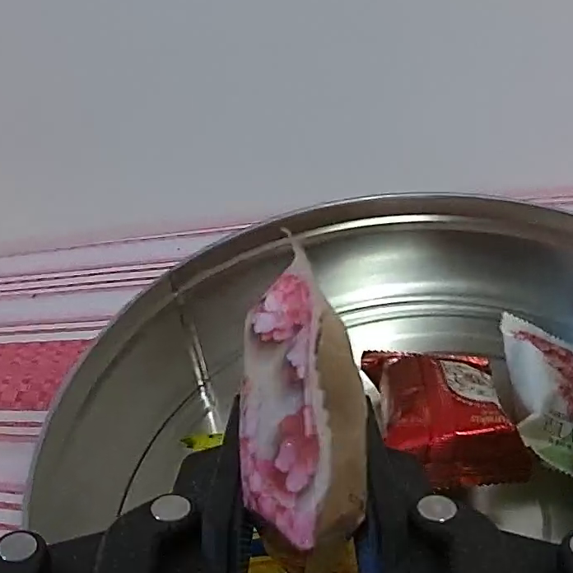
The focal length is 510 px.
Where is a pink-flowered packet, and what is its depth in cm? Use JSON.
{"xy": [292, 422], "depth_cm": 8.5}
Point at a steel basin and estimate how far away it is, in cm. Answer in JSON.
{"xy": [128, 373], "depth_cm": 17.2}
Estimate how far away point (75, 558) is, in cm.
6.8
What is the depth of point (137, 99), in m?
0.306
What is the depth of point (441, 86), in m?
0.324
